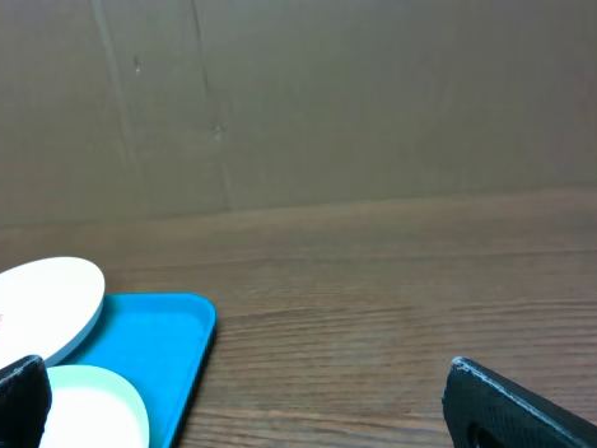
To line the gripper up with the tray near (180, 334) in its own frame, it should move 2.5 in left and 7.2 in down.
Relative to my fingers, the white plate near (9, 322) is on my left.
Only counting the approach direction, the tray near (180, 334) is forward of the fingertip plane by 9.5 in.
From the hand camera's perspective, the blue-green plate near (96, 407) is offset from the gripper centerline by 7.4 in down.
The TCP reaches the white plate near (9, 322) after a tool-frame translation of 9.9 in left, 7.9 in down and 11.1 in forward.
